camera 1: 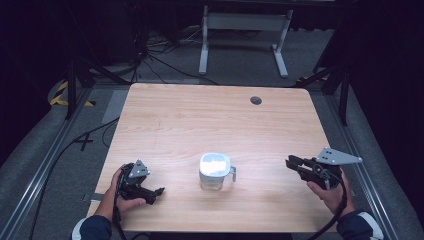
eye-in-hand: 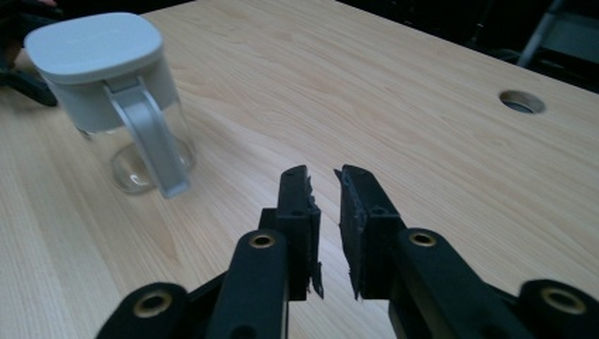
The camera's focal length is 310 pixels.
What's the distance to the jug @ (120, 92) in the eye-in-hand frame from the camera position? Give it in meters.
0.190
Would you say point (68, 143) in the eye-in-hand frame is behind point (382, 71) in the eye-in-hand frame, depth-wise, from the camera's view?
No.
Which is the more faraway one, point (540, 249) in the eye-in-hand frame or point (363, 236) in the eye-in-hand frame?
point (540, 249) in the eye-in-hand frame
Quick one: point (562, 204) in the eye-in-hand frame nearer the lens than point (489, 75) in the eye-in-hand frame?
Yes.
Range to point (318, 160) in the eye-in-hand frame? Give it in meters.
0.290
